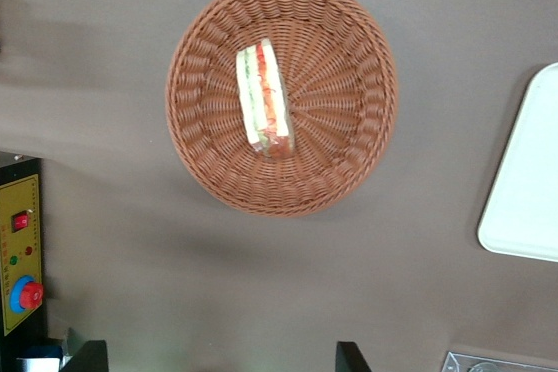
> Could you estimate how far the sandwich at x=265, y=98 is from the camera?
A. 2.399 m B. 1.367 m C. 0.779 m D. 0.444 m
D
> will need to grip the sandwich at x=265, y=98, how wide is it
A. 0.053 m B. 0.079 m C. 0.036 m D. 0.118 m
A
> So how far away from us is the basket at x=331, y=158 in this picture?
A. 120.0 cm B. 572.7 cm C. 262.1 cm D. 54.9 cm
D
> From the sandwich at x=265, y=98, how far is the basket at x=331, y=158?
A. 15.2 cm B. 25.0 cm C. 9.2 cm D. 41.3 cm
A
